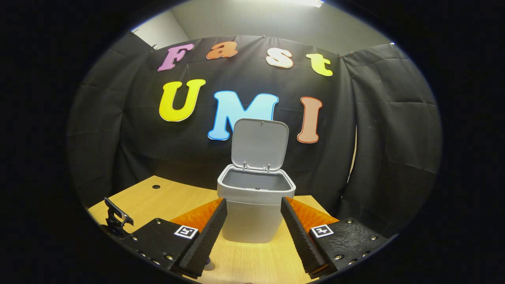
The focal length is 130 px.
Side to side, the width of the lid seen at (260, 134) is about 18.8 centimeters.
